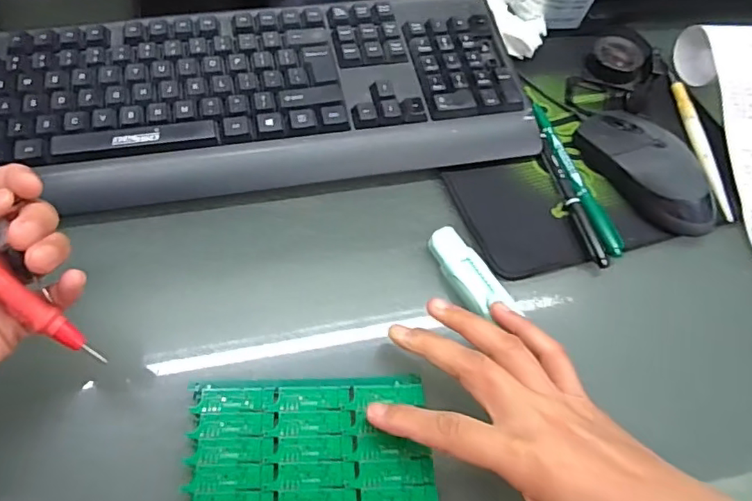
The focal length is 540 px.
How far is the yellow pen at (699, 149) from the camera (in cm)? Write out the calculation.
Opposite edges: (672, 73), (728, 223)
Real span across the line of sight ~ 13.1 cm
Apparent span = sqrt((728 - 672)**2 + (223 - 73)**2) = 160 px
Depth = focal length * real span / apparent span = 540 * 13.1 / 160 = 44.2 cm
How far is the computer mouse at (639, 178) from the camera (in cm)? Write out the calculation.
Opposite edges: (590, 114), (712, 231)
Real span across the line of sight ~ 12.6 cm
Apparent span = sqrt((712 - 590)**2 + (231 - 114)**2) = 169 px
Depth = focal length * real span / apparent span = 540 * 12.6 / 169 = 40.3 cm
